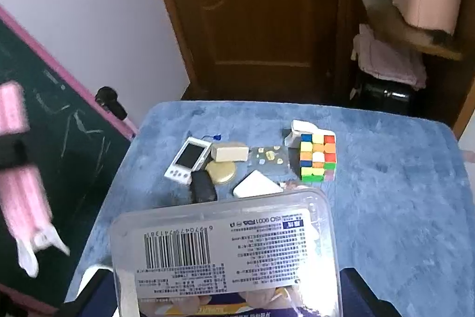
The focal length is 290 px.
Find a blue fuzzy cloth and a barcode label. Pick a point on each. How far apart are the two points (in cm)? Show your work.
Blue fuzzy cloth: at (400, 195), depth ≈ 39.1 cm
Barcode label: at (172, 250), depth ≈ 9.8 cm
Gap in the image plane ≈ 28.8 cm
Depth gap = 39.1 − 9.8 = 29.3 cm
Straight-line distance = √(gap in the image plane² + depth gap²) = √(28.8² + 29.3²) = 41.1 cm
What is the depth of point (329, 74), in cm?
134.7
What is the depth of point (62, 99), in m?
0.554
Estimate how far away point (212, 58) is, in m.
1.457
